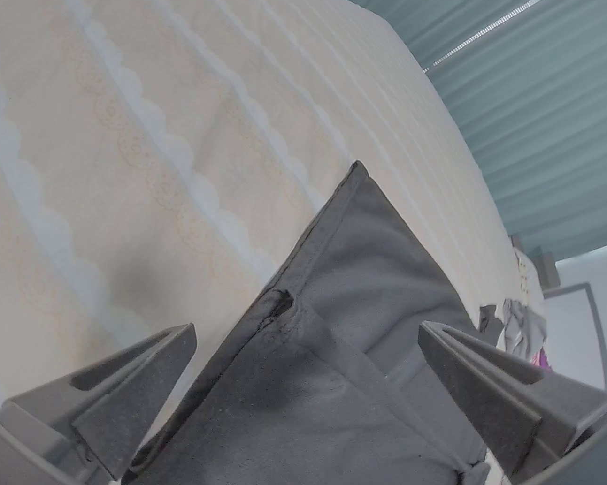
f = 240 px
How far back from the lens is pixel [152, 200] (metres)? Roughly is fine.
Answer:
0.11 m
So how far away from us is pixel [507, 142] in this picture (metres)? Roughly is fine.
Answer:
1.15 m
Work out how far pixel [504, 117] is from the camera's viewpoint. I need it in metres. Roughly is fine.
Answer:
1.07 m
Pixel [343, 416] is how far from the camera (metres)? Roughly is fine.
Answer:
0.15 m
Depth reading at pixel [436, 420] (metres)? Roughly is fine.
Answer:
0.22 m
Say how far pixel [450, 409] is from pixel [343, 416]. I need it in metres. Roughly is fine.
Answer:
0.21 m
